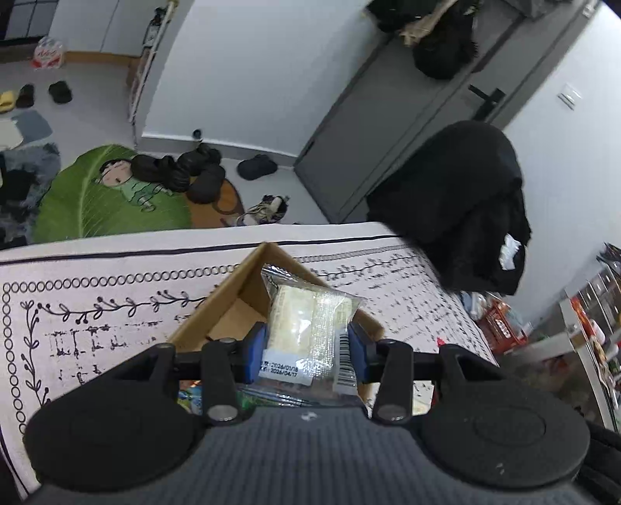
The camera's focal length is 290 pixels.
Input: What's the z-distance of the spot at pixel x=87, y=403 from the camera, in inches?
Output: Roughly 2.0 in from the viewpoint.
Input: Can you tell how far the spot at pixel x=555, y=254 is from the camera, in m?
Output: Roughly 0.751 m.
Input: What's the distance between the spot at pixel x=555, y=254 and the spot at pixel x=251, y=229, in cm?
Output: Around 103.1 cm.
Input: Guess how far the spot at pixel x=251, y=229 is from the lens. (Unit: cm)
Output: Estimated at 42.1 cm.
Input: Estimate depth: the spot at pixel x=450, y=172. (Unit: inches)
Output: Approximately 22.5 in.
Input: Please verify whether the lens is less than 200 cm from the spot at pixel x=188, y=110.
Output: Yes.
